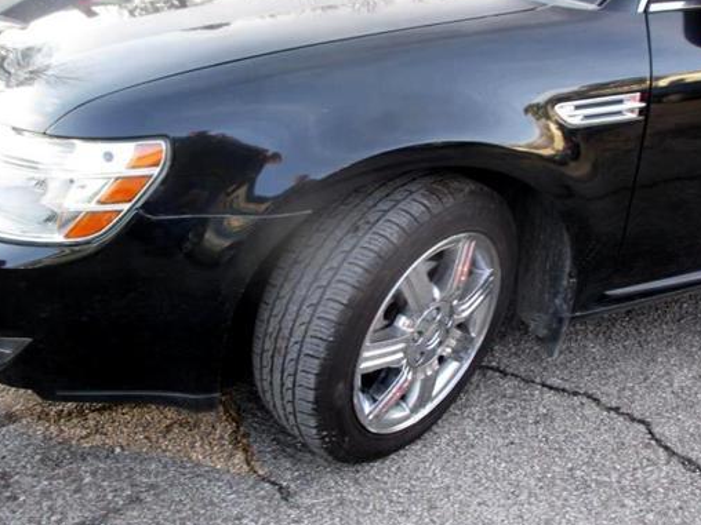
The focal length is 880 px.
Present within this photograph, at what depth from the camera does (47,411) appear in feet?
7.97

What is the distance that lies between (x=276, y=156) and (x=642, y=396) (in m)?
1.46

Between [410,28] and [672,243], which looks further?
[672,243]

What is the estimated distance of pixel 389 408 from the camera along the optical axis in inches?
90.3

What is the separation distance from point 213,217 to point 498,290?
910mm

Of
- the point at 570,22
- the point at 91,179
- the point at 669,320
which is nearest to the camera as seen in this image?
the point at 91,179

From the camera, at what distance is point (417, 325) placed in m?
2.23

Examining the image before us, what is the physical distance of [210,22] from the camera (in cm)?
205

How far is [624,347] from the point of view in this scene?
9.45ft

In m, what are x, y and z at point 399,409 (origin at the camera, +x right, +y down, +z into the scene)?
(0.13, 0.39, 2.33)

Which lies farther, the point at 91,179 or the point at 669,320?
the point at 669,320

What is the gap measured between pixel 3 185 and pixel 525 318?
4.94 ft

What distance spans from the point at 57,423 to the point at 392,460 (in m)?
0.90

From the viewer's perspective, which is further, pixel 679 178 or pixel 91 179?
pixel 679 178

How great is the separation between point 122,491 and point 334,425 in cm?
55

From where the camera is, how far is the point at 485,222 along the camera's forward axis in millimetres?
2210

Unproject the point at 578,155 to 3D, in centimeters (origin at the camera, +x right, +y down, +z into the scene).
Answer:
(56, -26, 214)

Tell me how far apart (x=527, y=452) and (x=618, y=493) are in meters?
0.26

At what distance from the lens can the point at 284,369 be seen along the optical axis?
206 cm

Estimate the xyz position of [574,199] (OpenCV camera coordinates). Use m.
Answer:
(0.56, -0.16, 2.20)

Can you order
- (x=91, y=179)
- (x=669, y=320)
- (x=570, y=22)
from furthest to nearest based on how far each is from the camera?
(x=669, y=320), (x=570, y=22), (x=91, y=179)

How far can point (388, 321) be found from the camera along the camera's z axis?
221cm

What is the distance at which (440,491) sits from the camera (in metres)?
2.27
